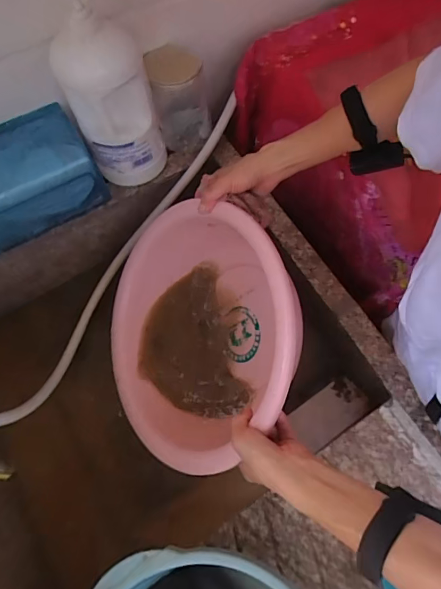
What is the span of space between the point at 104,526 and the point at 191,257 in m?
0.44

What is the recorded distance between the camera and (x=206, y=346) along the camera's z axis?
27.14 inches

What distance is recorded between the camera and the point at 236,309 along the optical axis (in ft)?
2.19

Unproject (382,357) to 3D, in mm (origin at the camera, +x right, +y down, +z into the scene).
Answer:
(234, 88, 596)

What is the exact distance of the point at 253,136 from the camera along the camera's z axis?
0.77 m

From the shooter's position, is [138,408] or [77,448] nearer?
[138,408]

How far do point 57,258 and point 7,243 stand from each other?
12.3 cm

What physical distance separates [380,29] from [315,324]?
506 millimetres

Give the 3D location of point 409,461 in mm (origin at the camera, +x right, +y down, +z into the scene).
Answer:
(258, 223, 574)

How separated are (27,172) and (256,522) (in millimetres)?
564

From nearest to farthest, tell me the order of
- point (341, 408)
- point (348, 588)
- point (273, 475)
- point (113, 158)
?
point (273, 475)
point (348, 588)
point (113, 158)
point (341, 408)

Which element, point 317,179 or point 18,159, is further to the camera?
point 317,179

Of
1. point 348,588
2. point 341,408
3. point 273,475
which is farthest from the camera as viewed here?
point 341,408

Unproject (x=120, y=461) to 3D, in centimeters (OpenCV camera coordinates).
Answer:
(-16.0, 27.2, 76.9)

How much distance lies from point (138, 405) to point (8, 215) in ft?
1.06

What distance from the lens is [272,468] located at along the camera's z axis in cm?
43.4

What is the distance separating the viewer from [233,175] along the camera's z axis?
537 mm

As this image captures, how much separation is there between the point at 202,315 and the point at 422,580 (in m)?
0.45

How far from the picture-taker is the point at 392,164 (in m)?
0.51

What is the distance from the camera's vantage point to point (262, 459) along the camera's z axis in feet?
1.46

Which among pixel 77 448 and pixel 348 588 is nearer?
pixel 348 588

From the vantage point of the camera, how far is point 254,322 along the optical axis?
64.3 cm

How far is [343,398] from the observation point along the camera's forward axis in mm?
734
